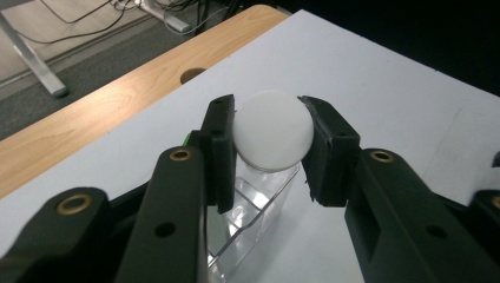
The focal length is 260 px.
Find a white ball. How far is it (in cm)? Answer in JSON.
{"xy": [272, 126], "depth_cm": 9.9}
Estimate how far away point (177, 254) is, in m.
0.05
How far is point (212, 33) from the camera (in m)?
0.45
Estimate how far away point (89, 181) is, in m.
0.26
